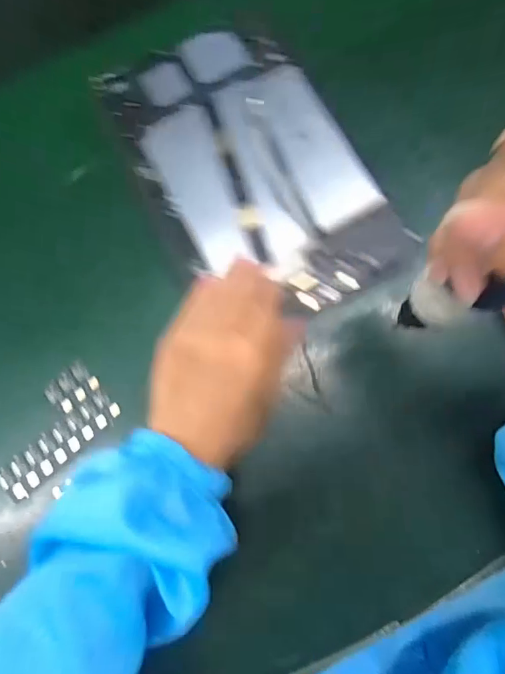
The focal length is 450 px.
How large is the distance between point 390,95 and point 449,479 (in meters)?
0.29

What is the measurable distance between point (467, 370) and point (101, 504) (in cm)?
24.7

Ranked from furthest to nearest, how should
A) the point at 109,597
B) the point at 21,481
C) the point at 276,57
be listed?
the point at 276,57 > the point at 21,481 > the point at 109,597

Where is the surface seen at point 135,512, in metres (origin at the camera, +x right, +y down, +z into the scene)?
(-0.057, 0.086, 0.220)

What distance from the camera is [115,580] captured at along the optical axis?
0.714 feet

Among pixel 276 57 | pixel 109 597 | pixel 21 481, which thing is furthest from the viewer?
pixel 276 57

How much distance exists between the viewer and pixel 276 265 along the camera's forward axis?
31.2 centimetres

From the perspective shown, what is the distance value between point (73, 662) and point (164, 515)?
73mm

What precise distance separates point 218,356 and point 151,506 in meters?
0.08

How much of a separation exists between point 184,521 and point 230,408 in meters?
0.06

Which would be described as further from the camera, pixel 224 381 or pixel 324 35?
pixel 324 35

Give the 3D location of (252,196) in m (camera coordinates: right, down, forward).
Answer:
(0.000, -0.101, 0.324)

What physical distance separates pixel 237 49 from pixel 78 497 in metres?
0.33

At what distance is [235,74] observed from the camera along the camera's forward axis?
1.112 ft

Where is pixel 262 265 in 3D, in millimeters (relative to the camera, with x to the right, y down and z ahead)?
(7, -50, 313)

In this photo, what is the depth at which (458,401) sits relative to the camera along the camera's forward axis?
12.51 inches

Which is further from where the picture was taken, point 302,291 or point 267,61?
point 267,61

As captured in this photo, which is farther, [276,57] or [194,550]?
[276,57]

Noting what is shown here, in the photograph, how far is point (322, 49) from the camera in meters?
0.35

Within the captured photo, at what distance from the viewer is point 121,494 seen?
22.2 centimetres

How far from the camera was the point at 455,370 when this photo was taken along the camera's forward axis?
0.32 metres

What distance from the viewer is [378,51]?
33.7cm

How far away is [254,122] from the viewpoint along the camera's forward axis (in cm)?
33.0
